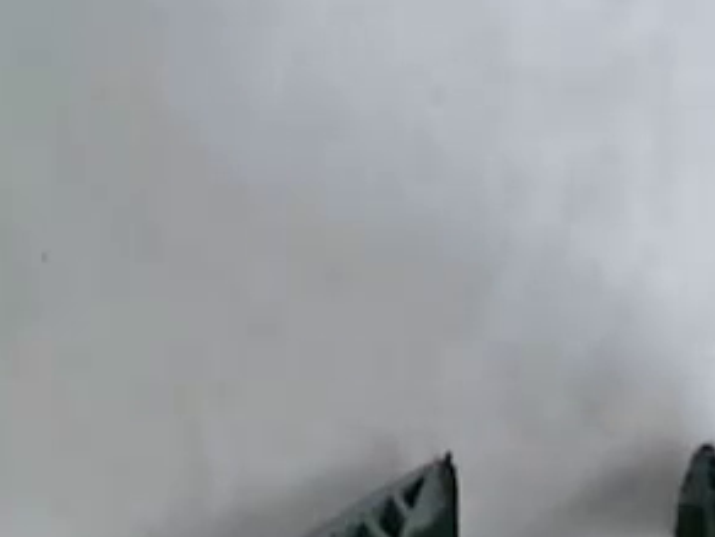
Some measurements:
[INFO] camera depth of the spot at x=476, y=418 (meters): 0.131
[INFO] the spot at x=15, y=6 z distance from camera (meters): 0.141
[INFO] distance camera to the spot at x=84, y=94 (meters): 0.139
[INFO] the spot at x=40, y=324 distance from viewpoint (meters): 0.142
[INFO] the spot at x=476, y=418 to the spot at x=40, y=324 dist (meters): 0.054
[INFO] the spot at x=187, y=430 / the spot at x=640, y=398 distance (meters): 0.055
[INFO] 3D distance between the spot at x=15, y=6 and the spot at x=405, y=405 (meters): 0.066
